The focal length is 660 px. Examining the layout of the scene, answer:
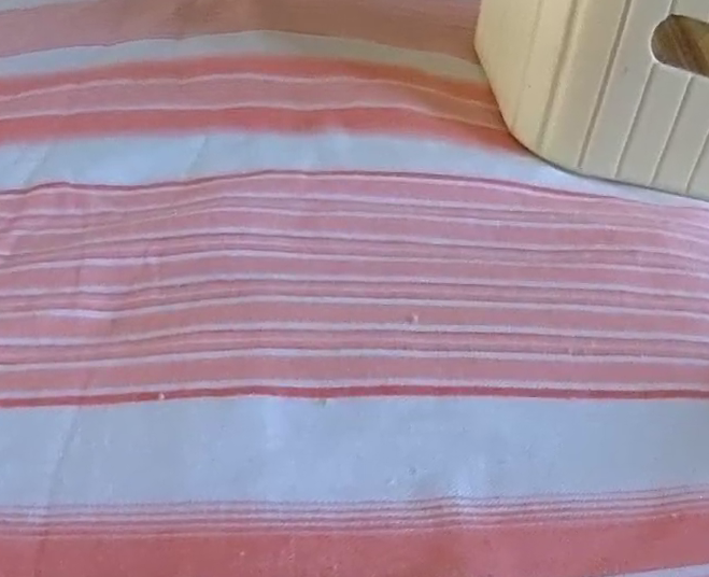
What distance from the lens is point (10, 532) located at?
0.107m

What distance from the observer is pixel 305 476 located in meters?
0.124

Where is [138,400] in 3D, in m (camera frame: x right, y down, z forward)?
(-0.045, 0.023, 0.133)

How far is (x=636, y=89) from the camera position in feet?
0.652

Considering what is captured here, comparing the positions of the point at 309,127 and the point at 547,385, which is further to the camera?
the point at 309,127

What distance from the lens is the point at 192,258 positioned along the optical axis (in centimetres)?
16.6

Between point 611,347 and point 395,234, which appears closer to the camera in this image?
point 611,347

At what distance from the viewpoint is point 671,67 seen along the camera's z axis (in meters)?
0.193

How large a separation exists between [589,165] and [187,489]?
0.565ft

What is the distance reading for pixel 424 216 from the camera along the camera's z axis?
7.44 inches

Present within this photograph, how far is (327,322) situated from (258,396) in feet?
0.089

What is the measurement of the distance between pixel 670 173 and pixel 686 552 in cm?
14.4

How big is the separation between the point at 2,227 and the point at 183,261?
0.058 m

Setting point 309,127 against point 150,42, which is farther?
point 150,42

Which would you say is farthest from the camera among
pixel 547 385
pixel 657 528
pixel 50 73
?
pixel 50 73

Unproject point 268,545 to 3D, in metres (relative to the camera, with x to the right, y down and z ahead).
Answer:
(-0.015, 0.046, 0.113)

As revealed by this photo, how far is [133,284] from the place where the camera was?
0.158m

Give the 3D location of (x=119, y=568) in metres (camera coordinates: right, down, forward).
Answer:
(-0.042, 0.049, 0.105)

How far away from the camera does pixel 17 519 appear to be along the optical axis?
0.359ft

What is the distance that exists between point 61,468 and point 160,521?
0.079ft

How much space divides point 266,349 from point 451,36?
216 mm

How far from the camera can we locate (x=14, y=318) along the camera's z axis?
0.147 m

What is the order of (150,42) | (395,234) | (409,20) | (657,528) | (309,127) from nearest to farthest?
(657,528)
(395,234)
(309,127)
(150,42)
(409,20)
